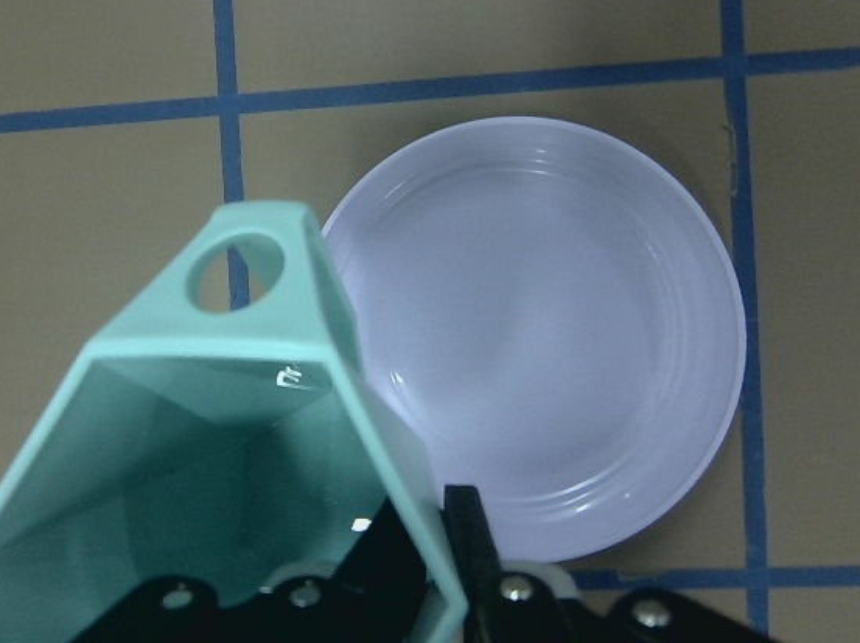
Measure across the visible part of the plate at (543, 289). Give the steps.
Actual size ~ 19.7 cm
Edges: (427, 135), (674, 503)
Apparent size = sqrt((674 - 427)**2 + (503 - 135)**2) = 443 px
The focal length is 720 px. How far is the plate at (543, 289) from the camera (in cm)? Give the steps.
Distance from the camera = focal length * actual size / apparent size = 720 * 19.7 / 443 = 32.0 cm
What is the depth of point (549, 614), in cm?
10.7
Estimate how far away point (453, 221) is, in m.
0.344
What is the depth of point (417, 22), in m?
0.347
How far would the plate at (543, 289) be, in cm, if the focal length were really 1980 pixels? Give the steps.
Distance from the camera = focal length * actual size / apparent size = 1980 * 19.7 / 443 = 88.0 cm
